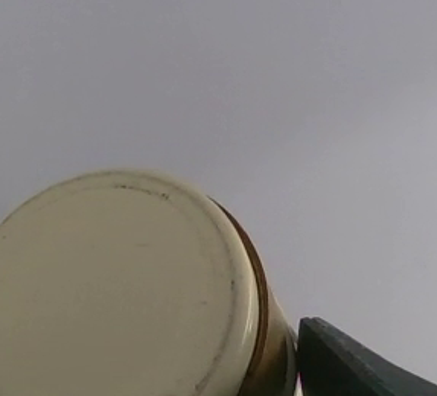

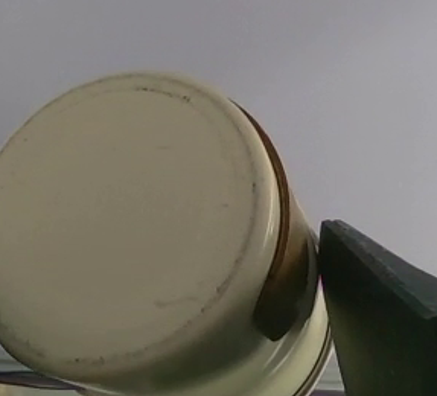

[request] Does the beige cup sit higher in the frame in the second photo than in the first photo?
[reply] yes
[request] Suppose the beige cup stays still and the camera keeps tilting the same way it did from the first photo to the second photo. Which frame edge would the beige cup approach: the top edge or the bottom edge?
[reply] the top edge
